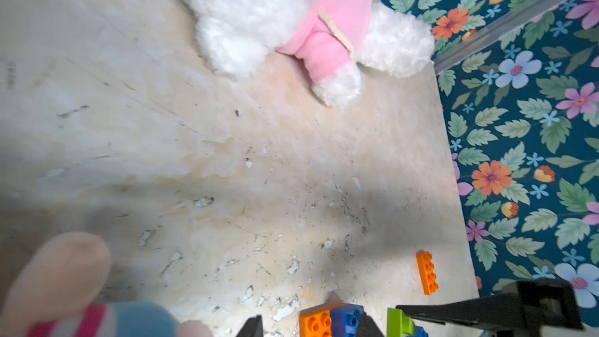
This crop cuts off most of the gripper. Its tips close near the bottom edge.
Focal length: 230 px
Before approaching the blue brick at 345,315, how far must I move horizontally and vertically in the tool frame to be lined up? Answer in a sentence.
To center the blue brick at 345,315 on the tool axis, the gripper moves 3.1 centimeters right and 10.4 centimeters down.

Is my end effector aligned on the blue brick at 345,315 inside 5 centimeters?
nope

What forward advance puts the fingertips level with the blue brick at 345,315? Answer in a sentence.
Along the tool axis, the blue brick at 345,315 sits beyond the tool tip by 8.5 centimeters.

